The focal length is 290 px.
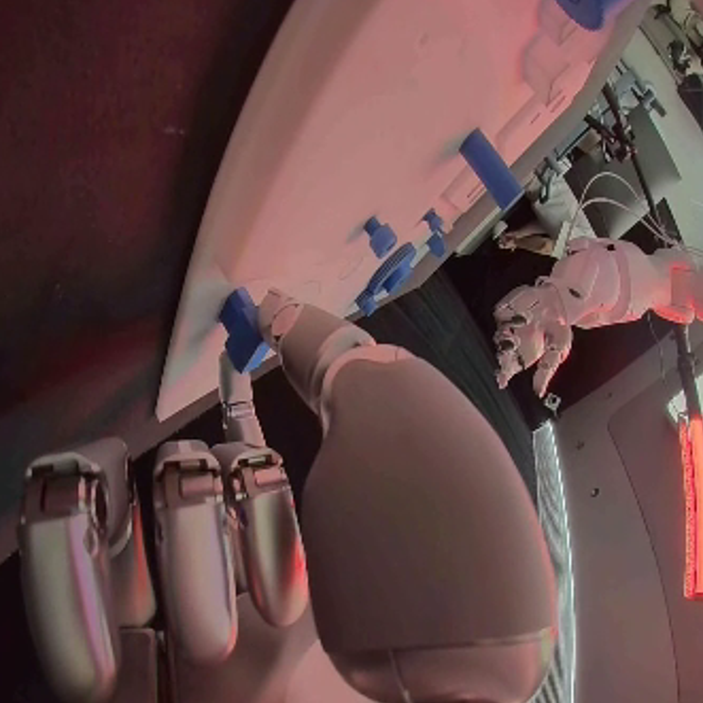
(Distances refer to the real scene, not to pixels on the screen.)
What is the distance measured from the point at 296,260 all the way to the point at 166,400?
10.4 centimetres

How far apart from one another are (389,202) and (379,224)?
0.014 m

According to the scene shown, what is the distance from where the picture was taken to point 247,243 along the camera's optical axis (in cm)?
8.1

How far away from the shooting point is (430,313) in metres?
1.933

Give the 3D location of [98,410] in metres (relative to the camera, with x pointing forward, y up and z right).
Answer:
(0.101, -0.018, -0.121)

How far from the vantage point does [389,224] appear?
172 mm

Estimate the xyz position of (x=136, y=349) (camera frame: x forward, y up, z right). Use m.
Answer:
(0.101, 0.004, -0.092)

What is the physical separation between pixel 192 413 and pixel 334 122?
0.672ft

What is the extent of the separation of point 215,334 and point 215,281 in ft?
0.127

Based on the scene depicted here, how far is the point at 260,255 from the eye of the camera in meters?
0.091

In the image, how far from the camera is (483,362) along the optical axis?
7.508ft

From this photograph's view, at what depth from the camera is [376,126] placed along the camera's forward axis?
0.083 meters

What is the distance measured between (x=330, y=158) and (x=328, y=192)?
0.013m

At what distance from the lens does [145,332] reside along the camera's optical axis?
10.0 centimetres

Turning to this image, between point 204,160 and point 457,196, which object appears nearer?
point 204,160

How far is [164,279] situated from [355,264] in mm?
151

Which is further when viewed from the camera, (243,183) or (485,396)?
(485,396)

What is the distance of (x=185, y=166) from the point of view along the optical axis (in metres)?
0.067

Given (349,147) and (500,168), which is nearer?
(349,147)

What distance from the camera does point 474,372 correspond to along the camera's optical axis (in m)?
2.055

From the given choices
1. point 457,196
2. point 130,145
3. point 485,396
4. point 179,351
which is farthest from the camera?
point 485,396

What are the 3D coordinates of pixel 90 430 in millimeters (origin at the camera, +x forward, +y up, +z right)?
(102, -26, -131)

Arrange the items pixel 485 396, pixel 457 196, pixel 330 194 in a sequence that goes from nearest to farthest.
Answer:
pixel 330 194 < pixel 457 196 < pixel 485 396
